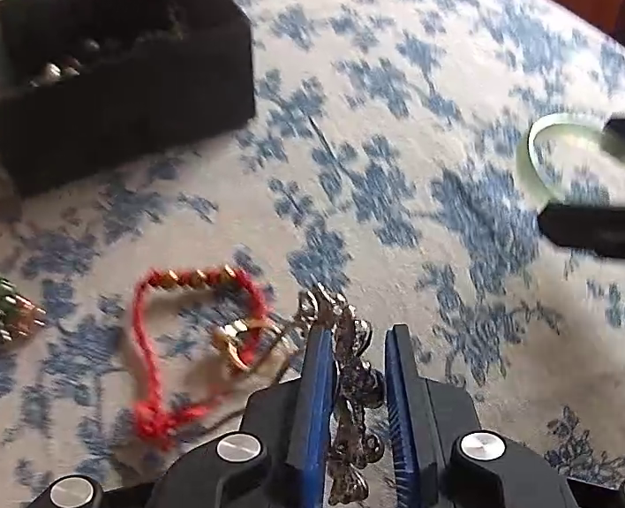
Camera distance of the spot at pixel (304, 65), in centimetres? The spot at pixel (304, 65) is at a depth of 30.5 cm.
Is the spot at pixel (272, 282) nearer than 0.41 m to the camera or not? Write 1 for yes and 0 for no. 1
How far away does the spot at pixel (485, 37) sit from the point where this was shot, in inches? In this image, the depth of the spot at pixel (485, 37) is roughly 13.2 in.
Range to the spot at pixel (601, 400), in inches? The spot at pixel (601, 400) lies at roughly 6.9 in from the camera.
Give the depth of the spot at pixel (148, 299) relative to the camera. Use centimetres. The depth of the spot at pixel (148, 299) is 20.4 cm.
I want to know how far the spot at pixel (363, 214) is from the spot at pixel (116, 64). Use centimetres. The spot at pixel (116, 64) lies at a distance from the spot at pixel (363, 214) of about 12.4 cm.
